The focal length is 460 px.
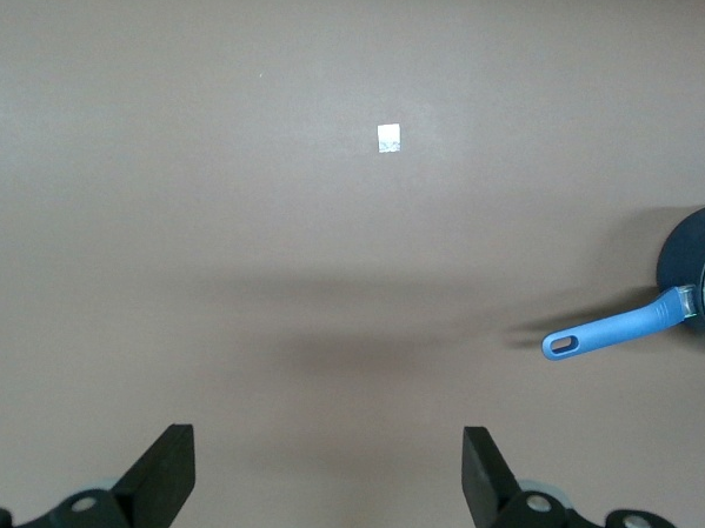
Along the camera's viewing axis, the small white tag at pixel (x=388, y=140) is 518 mm out.
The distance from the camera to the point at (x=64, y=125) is 527 mm.
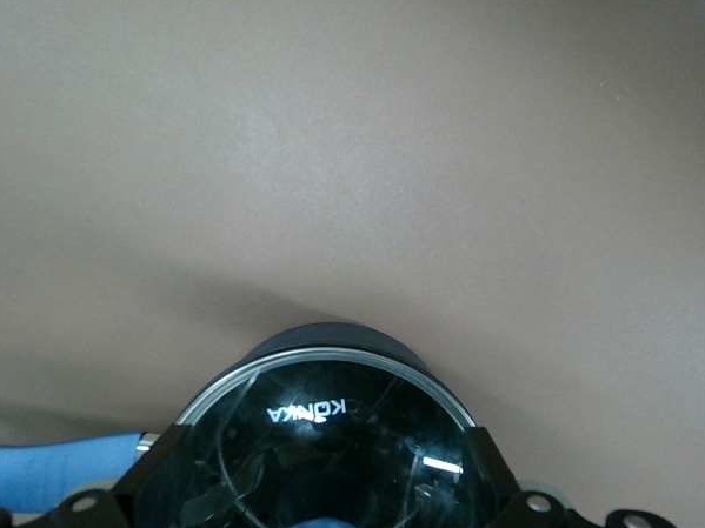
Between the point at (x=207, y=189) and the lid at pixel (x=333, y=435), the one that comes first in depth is the lid at pixel (x=333, y=435).
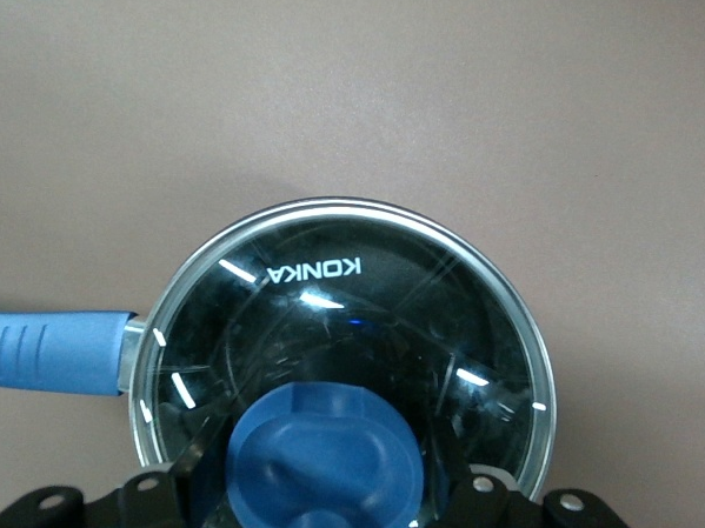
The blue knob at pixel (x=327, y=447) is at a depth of 132 mm.
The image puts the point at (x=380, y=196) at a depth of 259 mm.
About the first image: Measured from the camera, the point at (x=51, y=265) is 556 mm away.
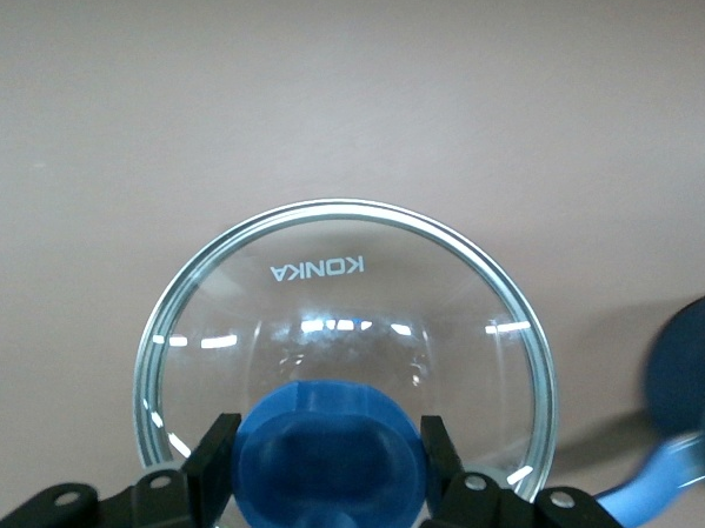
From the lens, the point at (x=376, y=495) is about 138 mm away.
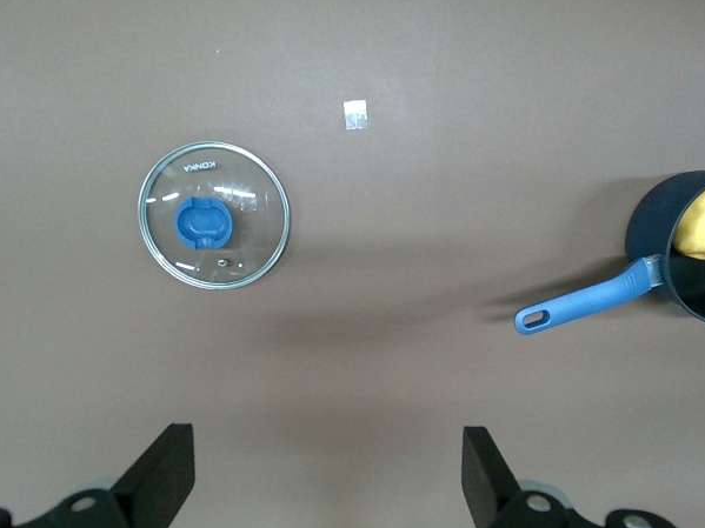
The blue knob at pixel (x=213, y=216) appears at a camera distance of 479 mm.
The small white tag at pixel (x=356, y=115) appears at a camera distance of 503 mm.
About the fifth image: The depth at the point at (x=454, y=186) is 523 mm.
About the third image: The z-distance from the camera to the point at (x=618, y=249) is 253 mm.
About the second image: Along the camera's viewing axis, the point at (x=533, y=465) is 307 mm out.
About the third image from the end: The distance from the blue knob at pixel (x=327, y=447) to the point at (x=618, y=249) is 207 mm.
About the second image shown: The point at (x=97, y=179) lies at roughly 290 mm from the camera.
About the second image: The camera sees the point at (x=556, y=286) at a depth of 299 mm.
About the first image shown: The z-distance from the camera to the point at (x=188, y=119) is 521 mm.
